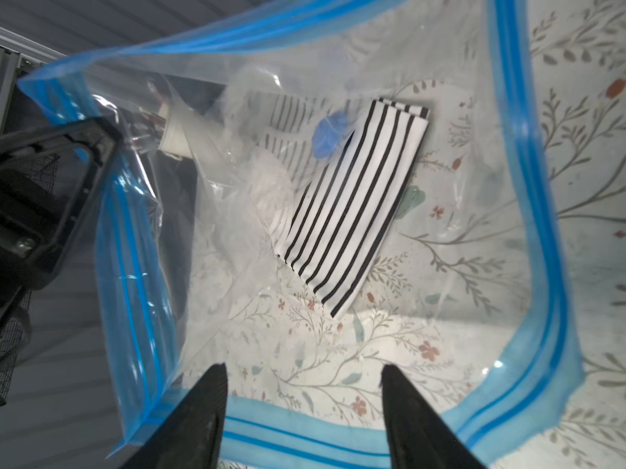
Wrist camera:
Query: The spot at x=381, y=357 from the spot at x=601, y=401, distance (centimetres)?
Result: 13.2
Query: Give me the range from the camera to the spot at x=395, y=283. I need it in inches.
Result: 9.3
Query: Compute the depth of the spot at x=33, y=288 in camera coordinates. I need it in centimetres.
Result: 12.5
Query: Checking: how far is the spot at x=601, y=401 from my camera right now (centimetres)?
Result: 14.3
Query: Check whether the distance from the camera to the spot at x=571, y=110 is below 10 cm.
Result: No.
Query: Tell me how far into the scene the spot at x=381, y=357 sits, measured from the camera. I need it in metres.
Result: 0.237
